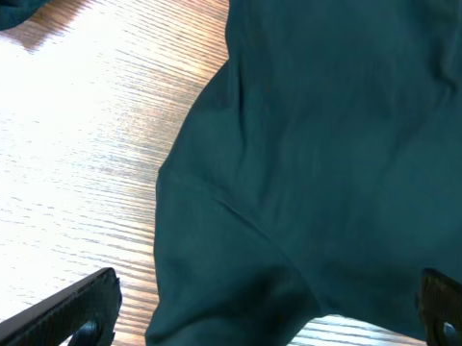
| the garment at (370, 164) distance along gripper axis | 19 centimetres |
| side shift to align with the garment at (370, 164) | right 9 centimetres |
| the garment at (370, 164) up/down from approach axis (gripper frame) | down 5 centimetres |
